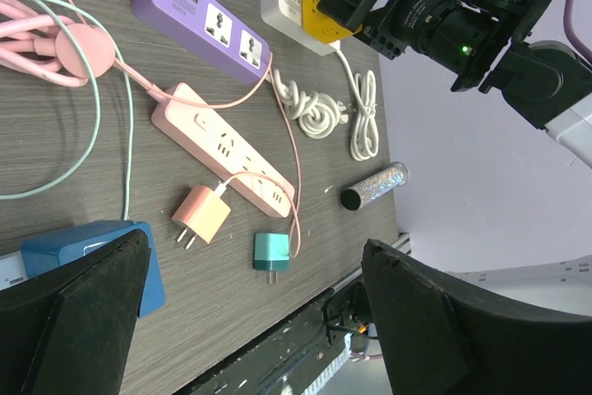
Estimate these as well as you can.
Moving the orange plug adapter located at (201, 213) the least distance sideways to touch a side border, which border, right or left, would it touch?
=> Left.
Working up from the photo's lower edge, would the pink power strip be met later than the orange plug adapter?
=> Yes.
